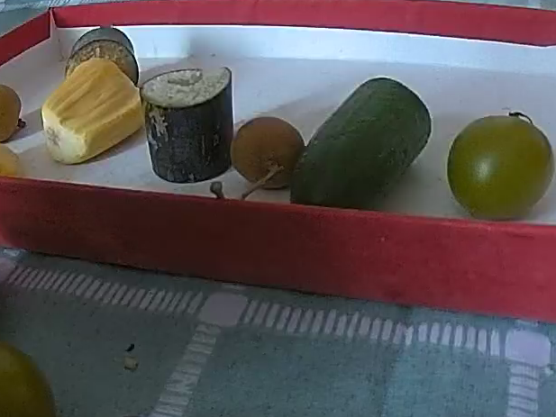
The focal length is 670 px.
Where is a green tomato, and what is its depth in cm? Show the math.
Pixel: (499, 158)
Edges: (447, 166), (553, 166)
Size in pixels = 553 - 447 = 106 px
True size ≈ 3.5 cm
Distance from the camera = focal length · true size / size in pixels = 670 · 3.5 / 106 = 22.1 cm
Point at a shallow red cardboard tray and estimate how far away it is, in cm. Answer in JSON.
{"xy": [460, 264], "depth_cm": 17.8}
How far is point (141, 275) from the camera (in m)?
0.207
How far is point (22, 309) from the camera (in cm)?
19.5
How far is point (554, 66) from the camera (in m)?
0.320
